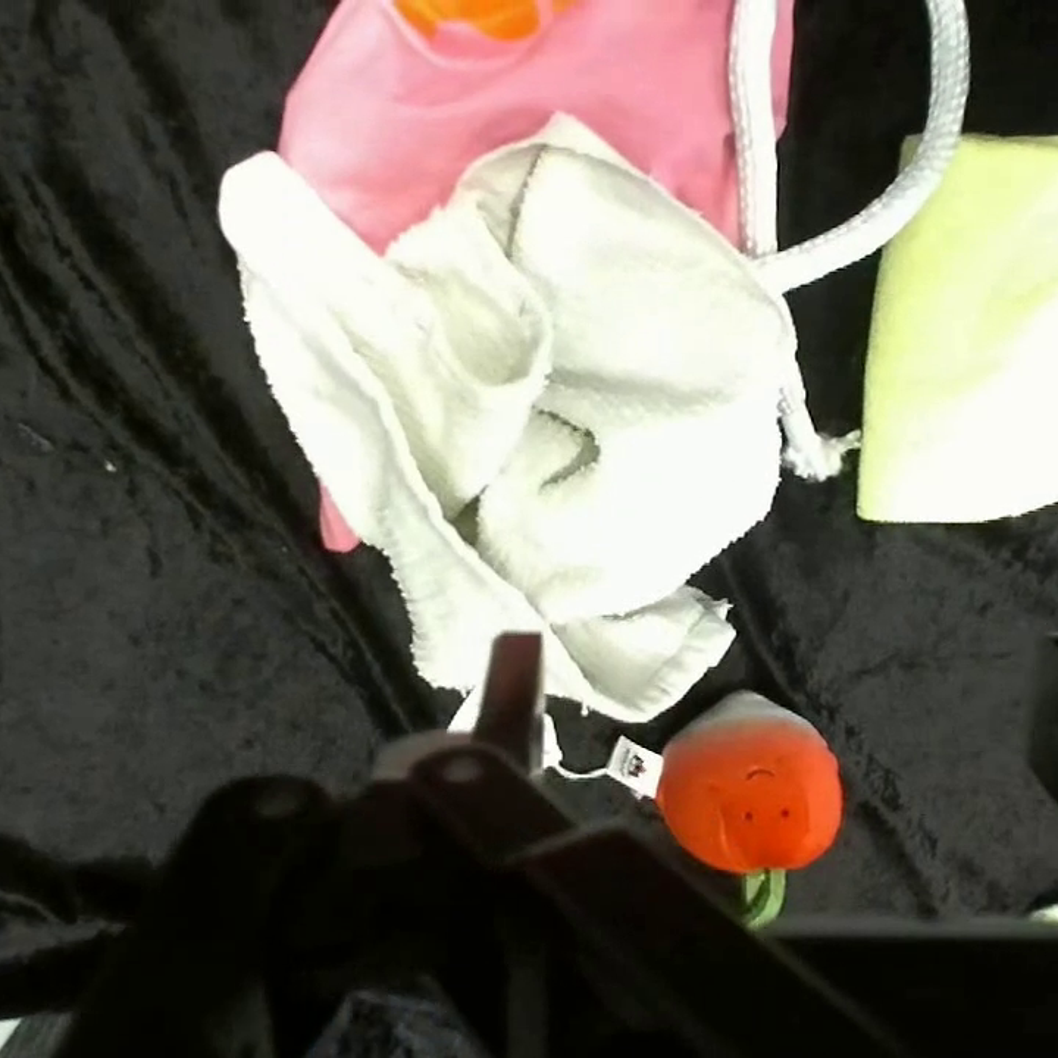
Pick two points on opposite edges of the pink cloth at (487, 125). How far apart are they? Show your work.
Actual size ≈ 15.1 cm
Edge pixels: (282, 125), (732, 125)
Size in the image = 732 - 282 = 450 px
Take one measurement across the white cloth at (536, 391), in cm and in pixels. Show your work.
Actual size ≈ 17.2 cm
Edge pixels: (335, 498), (757, 275)
Size in the image = sqrt((757 - 335)^2 + (498 - 275)^2) = 477 px
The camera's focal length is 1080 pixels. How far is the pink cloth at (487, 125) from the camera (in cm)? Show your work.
Distance = focal length * actual size / size in the image = 1080 * 15.1 / 450 = 36.2 cm
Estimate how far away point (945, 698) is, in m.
0.532
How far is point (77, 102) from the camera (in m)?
0.377
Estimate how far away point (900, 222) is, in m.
0.397
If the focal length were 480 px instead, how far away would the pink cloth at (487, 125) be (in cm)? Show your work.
Distance = focal length * actual size / size in the image = 480 * 15.1 / 450 = 16.1 cm
